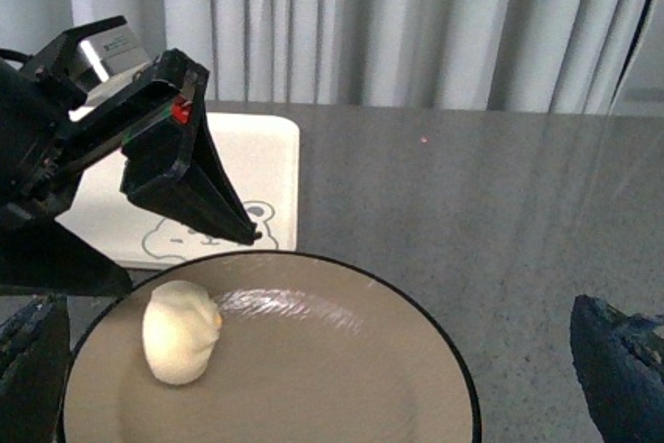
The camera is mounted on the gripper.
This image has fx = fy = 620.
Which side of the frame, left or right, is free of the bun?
Right
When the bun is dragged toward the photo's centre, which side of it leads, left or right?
Right
